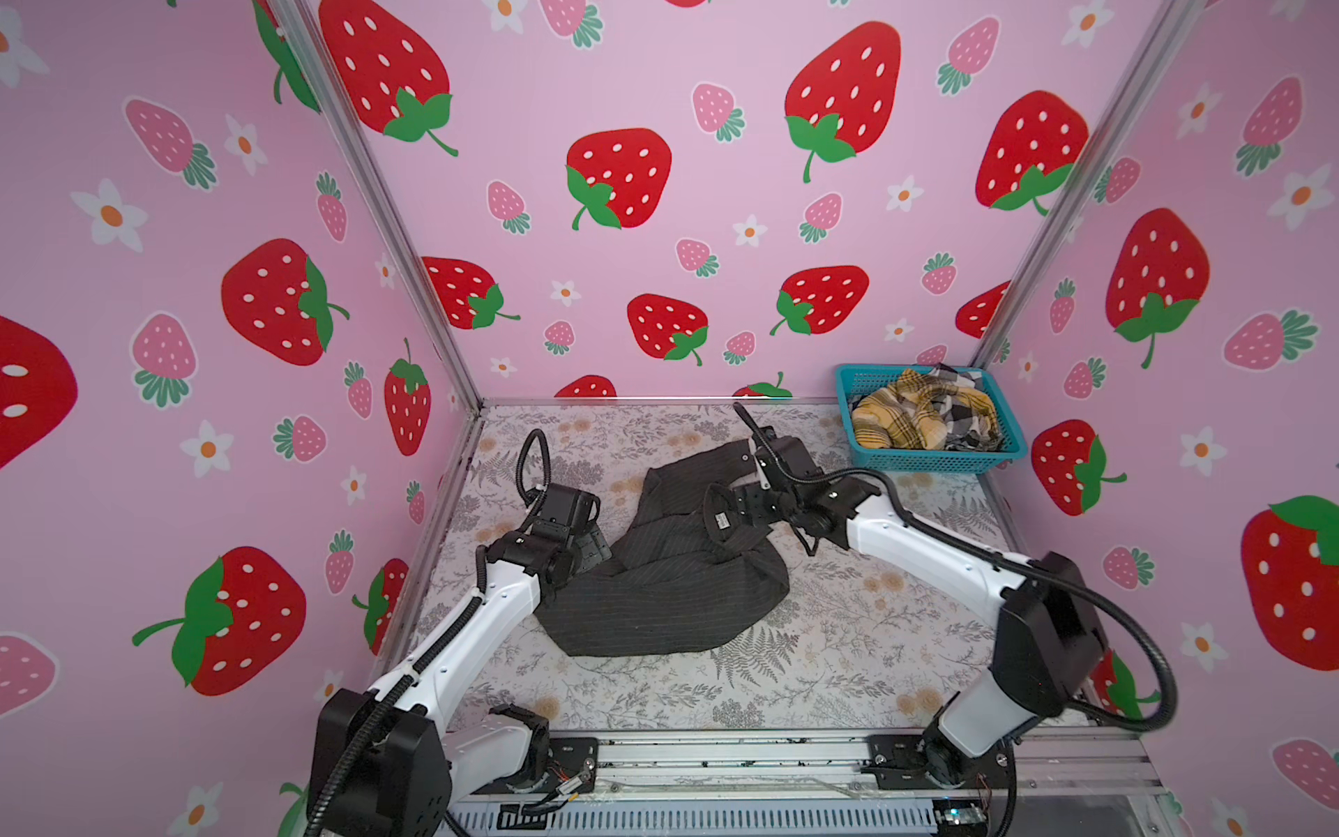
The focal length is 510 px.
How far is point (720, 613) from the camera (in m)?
0.87
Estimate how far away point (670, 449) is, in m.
1.15
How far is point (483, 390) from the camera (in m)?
1.25
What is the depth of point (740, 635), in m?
0.88
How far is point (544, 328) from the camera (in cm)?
111.6
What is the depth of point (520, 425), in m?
1.19
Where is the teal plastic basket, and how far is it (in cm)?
(852, 379), 117.6 cm
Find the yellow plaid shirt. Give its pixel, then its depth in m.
(876, 416), 1.052 m
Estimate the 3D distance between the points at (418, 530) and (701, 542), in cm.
58.6
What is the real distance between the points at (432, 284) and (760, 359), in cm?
71.1
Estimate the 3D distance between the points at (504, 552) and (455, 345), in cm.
71.4
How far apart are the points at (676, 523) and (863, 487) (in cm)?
42.9
